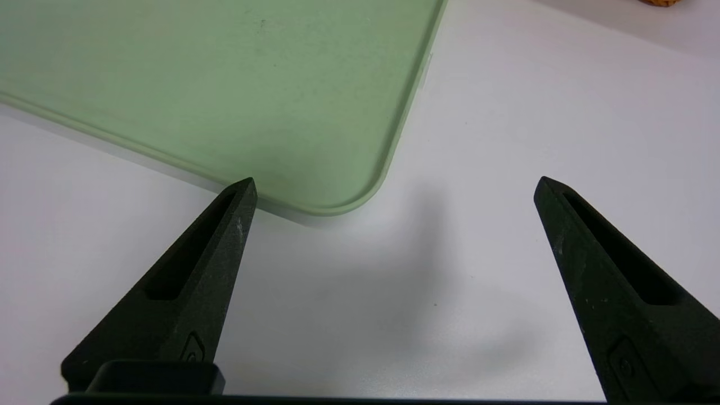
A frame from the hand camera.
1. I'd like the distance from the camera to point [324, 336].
17.8 centimetres
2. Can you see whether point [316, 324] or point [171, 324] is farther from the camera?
point [316, 324]
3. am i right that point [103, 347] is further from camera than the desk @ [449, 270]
nope
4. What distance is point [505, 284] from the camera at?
19.7 centimetres
